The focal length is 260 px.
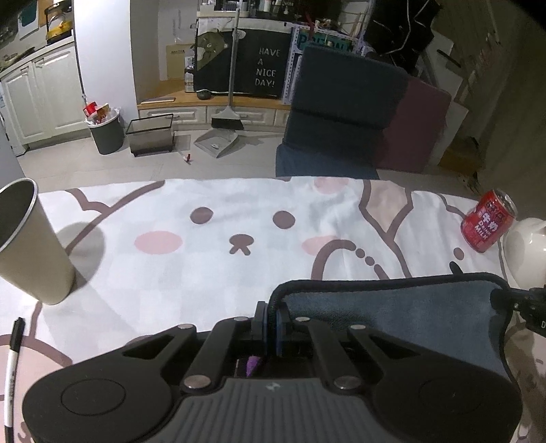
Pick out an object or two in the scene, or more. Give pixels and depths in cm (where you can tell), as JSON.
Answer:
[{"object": "grey-blue towel", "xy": [392, 317]}, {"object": "dark chair", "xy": [341, 112], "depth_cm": 77.7}, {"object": "beige paper cup", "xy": [31, 245]}, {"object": "black marker", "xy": [14, 368]}, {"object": "cartoon-print cloth", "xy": [205, 259], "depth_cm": 23.1}]

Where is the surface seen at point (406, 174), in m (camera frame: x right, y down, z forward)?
(1.072, -0.601, 1.783)

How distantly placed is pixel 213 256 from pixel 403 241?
0.218 m

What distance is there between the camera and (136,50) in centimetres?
110.5

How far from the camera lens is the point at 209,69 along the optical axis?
133.6 centimetres

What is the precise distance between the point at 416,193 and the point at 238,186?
266mm

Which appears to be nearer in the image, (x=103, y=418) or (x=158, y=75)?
(x=103, y=418)

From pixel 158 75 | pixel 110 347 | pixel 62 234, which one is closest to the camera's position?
pixel 110 347

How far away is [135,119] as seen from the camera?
139.8 cm

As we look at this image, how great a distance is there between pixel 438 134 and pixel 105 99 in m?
2.494

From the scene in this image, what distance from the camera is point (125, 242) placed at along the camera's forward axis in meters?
0.227

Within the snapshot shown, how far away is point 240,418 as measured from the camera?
0.047m

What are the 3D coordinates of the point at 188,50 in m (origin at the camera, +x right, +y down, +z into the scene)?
(-0.613, -1.457, 1.365)

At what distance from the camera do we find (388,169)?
1.736 meters

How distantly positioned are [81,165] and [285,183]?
5.820 feet

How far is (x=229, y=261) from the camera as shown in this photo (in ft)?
0.765

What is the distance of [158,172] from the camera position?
1.368 m

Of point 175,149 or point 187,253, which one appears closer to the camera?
point 187,253
